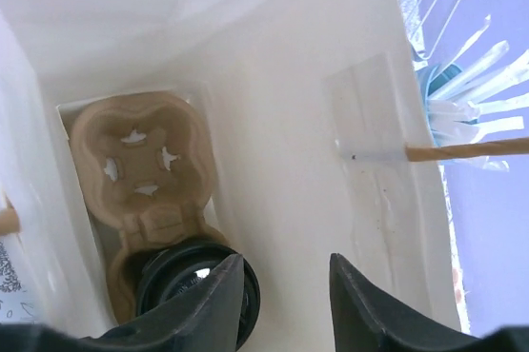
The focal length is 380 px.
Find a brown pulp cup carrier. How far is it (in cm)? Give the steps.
Pixel: (141, 148)
Edge pixels: (94, 216), (215, 184)
Size in pixels = sqrt((215 - 94)**2 + (216 - 184)**2) = 125 px
Actual size ~ 10.3 cm
Depth = focal length * actual size / size in pixels = 380 * 10.3 / 125 = 31.3 cm
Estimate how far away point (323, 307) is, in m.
0.259
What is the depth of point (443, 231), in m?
0.186
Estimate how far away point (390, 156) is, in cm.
19.7
